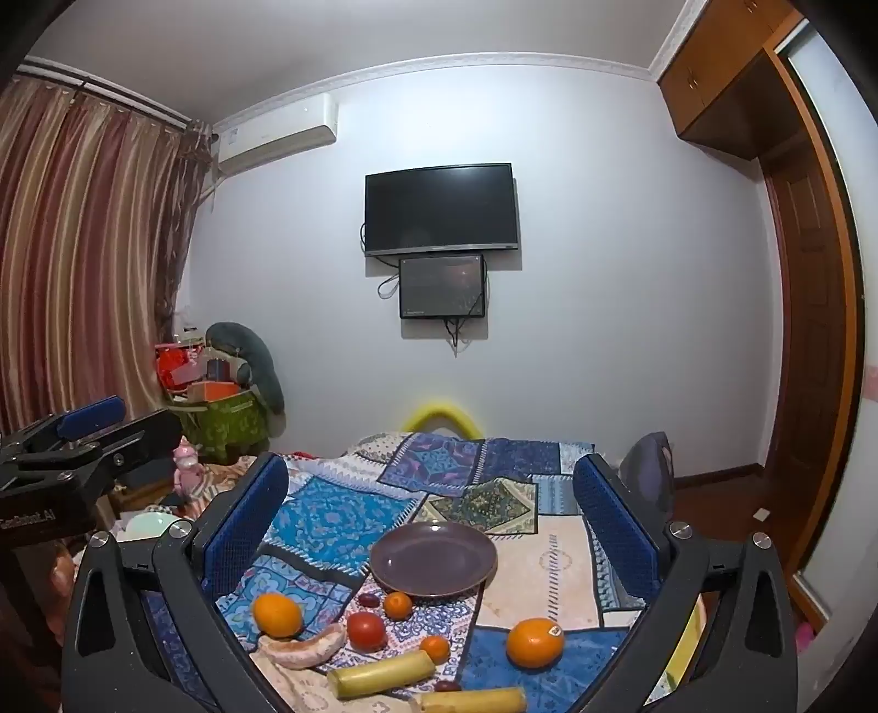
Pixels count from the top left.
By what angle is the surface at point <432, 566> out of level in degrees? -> 3 deg
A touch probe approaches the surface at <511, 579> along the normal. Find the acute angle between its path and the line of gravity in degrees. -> 0 deg
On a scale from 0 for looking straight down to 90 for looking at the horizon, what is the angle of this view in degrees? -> 82 deg
